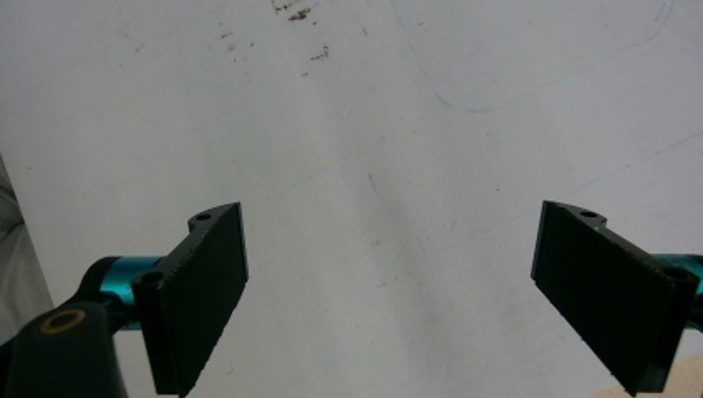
So how far away from us is the spot at column 334, row 234 in this picture in inches? Format: JSON

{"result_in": 9.6}

What depth does the camera see the spot at column 123, row 188 at in inches? Format: JSON

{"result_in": 10.0}

What's farther from the viewpoint: the spot at column 320, row 111 or the spot at column 43, row 297? Format: JSON

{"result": "spot at column 43, row 297"}

Need depth of the spot at column 128, row 47 from the camera. (in inches) Format: JSON

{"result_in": 10.2}

quick q: the spot at column 95, row 213 under 20in from the cam? Format: JSON

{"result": true}

